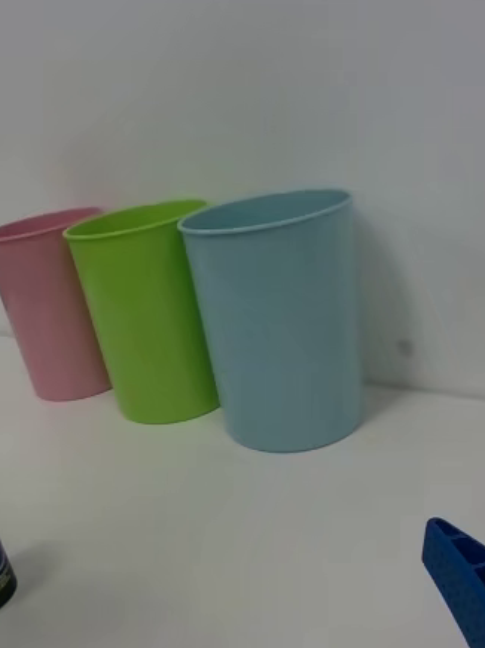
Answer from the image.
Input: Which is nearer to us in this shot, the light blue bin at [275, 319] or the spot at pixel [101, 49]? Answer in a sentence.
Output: I'd say the light blue bin at [275, 319].
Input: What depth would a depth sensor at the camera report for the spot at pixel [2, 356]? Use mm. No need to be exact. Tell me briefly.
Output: Looks like 975 mm.
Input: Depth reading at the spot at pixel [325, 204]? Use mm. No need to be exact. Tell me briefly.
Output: 599 mm or so.
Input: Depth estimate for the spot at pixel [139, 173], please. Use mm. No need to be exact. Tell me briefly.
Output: Roughly 746 mm from the viewpoint.
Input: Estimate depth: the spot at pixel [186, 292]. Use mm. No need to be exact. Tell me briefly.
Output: Close to 618 mm.
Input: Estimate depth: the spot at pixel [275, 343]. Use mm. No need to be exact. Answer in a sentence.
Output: That's 525 mm.
